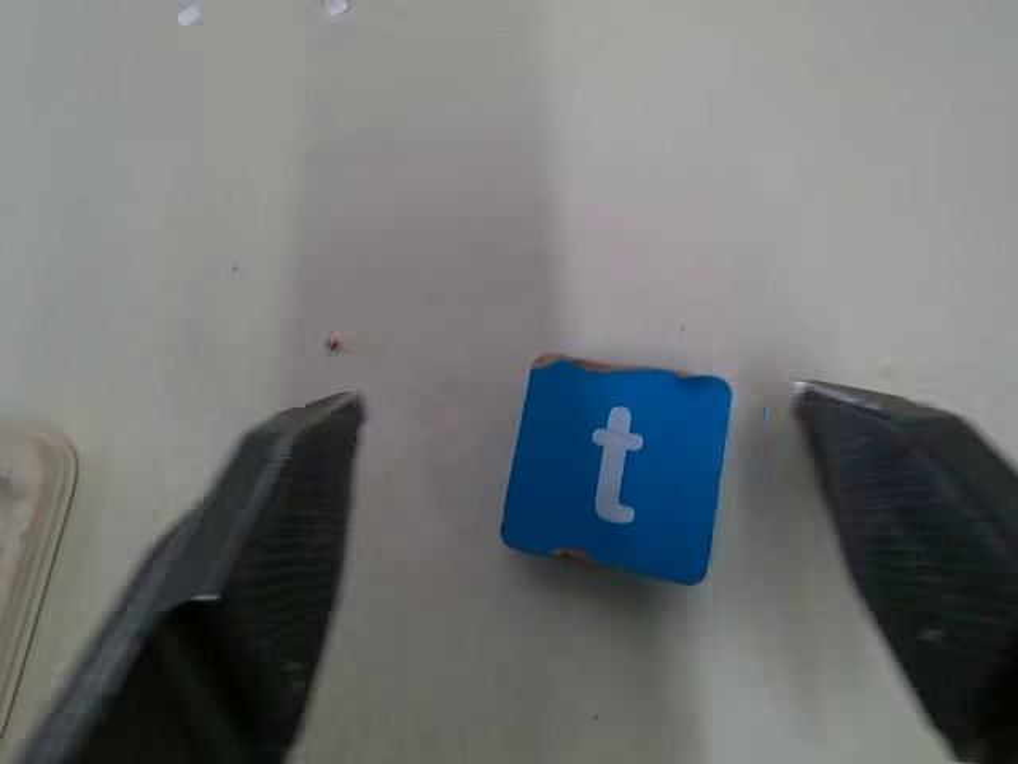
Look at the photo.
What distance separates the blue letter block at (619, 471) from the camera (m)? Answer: ~0.092 m.
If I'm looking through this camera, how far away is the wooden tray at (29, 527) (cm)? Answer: ~11.8 cm.
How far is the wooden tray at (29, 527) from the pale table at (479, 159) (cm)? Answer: ~11.2 cm.
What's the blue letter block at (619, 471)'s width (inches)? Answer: ~1.2 in.
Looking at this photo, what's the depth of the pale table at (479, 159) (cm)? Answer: ~12.5 cm.
